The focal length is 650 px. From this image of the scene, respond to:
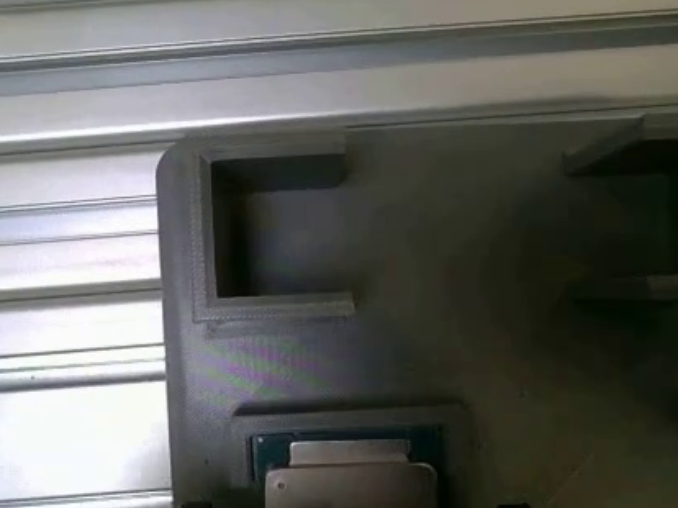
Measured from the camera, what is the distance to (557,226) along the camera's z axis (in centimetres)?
17.2

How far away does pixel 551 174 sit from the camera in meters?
0.173

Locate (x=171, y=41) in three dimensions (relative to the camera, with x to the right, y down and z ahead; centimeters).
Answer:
(-4.6, -5.7, 17.8)

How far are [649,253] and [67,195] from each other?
0.509 ft

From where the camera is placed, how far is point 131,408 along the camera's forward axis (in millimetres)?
168

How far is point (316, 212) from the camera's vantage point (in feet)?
0.557

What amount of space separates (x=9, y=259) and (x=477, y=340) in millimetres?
127

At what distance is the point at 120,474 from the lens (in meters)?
0.167

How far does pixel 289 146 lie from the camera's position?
0.438ft

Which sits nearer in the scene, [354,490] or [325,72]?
[354,490]

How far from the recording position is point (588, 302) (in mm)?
169

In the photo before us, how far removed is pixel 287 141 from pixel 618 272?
96 millimetres

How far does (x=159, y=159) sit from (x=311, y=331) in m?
0.061

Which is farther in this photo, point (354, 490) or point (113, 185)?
point (113, 185)

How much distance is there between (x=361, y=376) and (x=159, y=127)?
86 millimetres

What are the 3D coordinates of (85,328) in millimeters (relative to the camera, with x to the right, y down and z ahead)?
(-69, 20, 170)

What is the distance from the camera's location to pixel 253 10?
0.589 ft

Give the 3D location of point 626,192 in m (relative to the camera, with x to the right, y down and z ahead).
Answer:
(0.075, -0.016, 0.174)

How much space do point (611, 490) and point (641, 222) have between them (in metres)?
0.071

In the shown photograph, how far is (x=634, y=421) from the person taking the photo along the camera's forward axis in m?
0.169
